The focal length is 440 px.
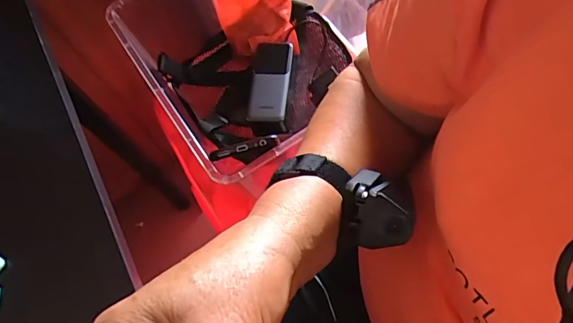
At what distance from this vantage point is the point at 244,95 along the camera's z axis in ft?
2.212

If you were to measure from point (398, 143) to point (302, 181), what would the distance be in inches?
4.52

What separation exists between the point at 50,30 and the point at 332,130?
575 millimetres

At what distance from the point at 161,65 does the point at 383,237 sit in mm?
502

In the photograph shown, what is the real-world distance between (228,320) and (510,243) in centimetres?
12.8

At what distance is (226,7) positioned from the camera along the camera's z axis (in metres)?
0.645

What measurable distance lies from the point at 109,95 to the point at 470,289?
77.8 cm

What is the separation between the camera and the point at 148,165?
82.4cm

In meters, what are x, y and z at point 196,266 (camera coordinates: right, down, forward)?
(-0.039, 0.046, 0.194)

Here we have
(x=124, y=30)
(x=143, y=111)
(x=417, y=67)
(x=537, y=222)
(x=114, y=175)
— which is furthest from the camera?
(x=114, y=175)

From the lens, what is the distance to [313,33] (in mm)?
679

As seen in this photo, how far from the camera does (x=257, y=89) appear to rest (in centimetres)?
61.0

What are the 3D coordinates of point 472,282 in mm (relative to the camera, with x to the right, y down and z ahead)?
(93, 60, 208)

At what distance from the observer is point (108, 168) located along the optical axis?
108.6 cm

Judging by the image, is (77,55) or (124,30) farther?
(77,55)

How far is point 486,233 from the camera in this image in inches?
7.68

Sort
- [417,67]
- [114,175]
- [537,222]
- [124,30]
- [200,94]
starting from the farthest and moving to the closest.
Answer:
[114,175] > [200,94] > [124,30] > [417,67] > [537,222]

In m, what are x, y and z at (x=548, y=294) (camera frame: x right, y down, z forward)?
(0.112, 0.057, 0.174)

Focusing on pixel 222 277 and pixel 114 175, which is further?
pixel 114 175

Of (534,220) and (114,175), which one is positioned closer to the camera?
(534,220)

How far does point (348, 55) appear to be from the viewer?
2.182 feet

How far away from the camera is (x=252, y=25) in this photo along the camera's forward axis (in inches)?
25.59

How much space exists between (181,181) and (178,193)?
39 millimetres
